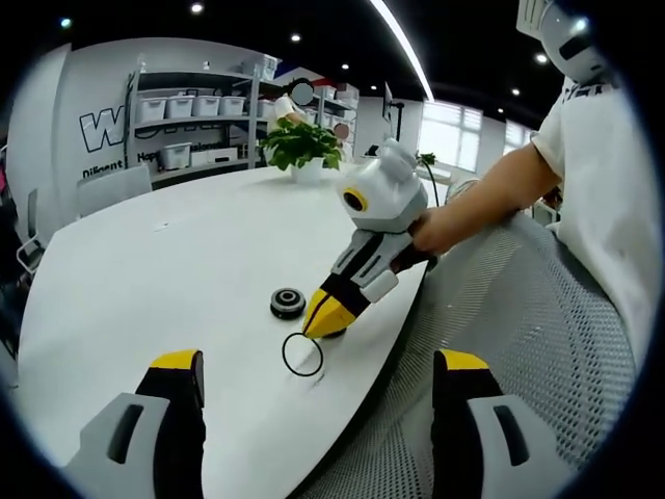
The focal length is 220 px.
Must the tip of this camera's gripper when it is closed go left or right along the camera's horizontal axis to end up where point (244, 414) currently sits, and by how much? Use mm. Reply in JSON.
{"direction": "left", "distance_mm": 78}

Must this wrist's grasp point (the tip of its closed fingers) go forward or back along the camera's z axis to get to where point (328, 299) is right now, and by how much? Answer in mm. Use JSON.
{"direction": "forward", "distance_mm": 83}

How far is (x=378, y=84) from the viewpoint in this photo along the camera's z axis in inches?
168.57

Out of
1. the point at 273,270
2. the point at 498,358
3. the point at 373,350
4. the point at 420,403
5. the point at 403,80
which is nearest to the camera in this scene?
the point at 498,358

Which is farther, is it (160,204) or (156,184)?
(156,184)

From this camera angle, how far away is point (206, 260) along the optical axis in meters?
0.355

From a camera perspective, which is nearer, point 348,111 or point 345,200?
point 345,200

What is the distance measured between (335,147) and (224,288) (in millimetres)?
833

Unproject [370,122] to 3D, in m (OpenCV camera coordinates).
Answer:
(1.074, -3.453, 5.003)

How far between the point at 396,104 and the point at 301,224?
2055 mm

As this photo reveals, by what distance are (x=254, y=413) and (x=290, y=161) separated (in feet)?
3.050

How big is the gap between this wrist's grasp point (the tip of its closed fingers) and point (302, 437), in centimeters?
9.9

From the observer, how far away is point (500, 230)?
0.238 m

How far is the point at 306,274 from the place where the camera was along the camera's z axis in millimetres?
347

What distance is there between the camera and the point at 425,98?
4258mm

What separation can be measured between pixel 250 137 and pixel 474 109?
5293 mm

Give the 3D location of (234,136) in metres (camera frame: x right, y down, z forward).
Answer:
(-1.330, -1.626, 2.559)

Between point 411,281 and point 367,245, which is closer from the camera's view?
point 367,245

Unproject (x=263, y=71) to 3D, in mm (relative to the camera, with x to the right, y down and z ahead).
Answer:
(-874, -2403, 2069)

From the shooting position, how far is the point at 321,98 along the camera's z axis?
3163 mm

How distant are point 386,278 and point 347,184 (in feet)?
0.302

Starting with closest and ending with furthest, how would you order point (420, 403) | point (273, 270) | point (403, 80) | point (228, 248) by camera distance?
point (420, 403), point (273, 270), point (228, 248), point (403, 80)

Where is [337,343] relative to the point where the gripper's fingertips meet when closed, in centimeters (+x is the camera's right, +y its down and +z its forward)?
(0.5, 4.3, 11.8)

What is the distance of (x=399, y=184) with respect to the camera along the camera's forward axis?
0.185m

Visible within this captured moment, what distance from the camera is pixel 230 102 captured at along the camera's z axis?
1.836 meters

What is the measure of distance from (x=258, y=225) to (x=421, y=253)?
1.305 ft

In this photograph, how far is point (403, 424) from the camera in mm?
149
